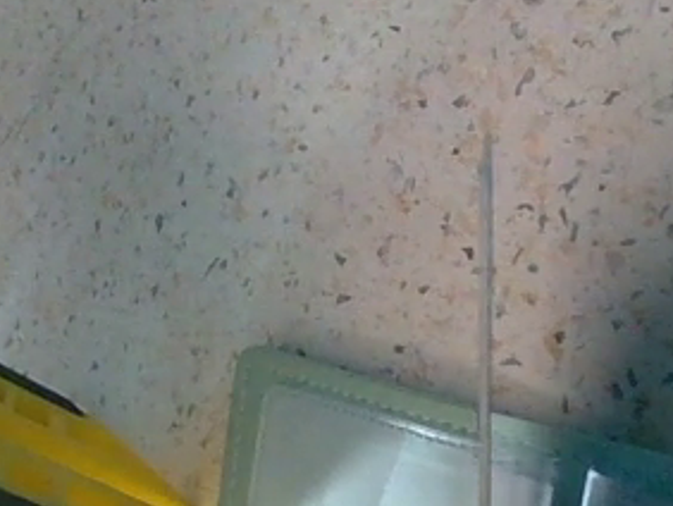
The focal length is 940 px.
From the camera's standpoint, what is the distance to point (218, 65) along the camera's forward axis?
0.711 feet

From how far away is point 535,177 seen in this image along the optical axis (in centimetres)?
14.6

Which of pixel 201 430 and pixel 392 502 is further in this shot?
pixel 201 430

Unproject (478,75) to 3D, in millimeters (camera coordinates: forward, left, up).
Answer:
(158, -24, 30)

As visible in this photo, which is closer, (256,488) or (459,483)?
(459,483)

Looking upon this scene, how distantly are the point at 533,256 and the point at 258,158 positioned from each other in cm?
7.6

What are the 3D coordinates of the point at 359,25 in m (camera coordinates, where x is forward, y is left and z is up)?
(0.183, -0.005, 0.044)

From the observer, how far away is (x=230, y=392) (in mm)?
195

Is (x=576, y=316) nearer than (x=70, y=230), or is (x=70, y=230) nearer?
(x=576, y=316)

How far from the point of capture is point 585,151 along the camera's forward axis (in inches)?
5.49

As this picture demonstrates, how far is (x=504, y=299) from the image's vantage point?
0.146 meters

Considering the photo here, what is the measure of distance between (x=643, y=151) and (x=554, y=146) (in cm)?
1.6

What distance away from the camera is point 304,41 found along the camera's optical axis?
19.5cm

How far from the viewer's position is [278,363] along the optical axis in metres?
0.180

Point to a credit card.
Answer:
[485,363]

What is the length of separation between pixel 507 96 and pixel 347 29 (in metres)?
0.045

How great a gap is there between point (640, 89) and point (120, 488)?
0.122m

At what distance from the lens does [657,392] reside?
12.4 centimetres
